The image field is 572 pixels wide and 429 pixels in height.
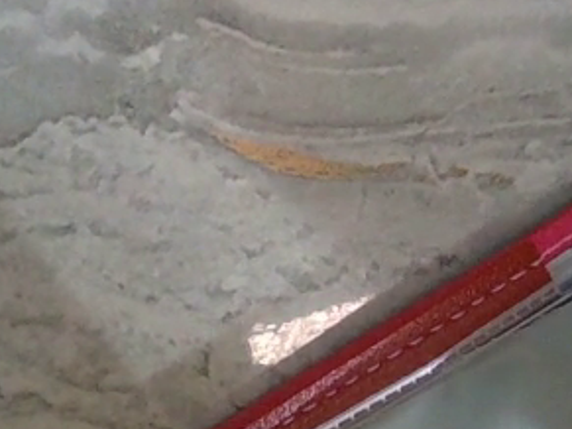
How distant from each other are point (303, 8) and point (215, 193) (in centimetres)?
2.1

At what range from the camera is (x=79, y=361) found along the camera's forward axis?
3.21 inches

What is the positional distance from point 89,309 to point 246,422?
0.023 m

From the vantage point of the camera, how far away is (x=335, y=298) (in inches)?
3.61

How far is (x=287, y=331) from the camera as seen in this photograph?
90 mm

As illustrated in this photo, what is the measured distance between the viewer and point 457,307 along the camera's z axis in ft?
0.317

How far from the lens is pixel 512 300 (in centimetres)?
10.0

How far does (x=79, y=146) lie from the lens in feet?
0.253

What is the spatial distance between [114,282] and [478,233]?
1.78 inches

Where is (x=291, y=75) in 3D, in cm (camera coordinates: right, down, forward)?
(0.0, -1.5, 8.4)

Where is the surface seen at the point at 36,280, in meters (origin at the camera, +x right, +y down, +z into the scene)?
(-0.026, 0.007, 0.078)

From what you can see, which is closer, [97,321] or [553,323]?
[97,321]

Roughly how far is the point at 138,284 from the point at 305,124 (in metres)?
0.025

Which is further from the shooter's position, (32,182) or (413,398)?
(413,398)

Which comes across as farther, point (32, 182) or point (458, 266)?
point (458, 266)

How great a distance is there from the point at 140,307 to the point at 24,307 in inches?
0.48

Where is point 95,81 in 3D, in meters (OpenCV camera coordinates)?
(-0.019, -0.013, 0.076)

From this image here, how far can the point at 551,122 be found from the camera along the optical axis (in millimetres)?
98

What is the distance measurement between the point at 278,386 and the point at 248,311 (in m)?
0.011

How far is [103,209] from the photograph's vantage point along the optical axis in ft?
0.260

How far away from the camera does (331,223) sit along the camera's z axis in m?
0.089
